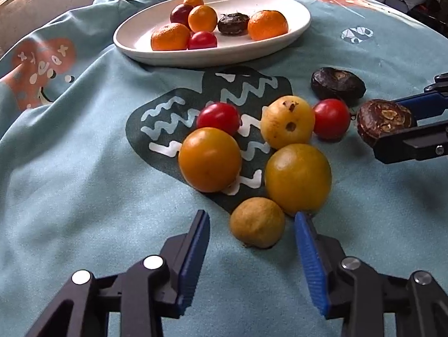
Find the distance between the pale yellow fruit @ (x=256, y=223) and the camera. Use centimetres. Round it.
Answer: 12
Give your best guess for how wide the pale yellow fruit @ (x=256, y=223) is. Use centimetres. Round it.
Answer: 3
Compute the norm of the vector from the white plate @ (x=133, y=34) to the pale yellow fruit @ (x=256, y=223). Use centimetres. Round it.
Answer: 30
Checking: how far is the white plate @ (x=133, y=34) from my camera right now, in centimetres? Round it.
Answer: 28
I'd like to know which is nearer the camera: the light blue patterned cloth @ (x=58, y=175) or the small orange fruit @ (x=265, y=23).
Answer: light blue patterned cloth
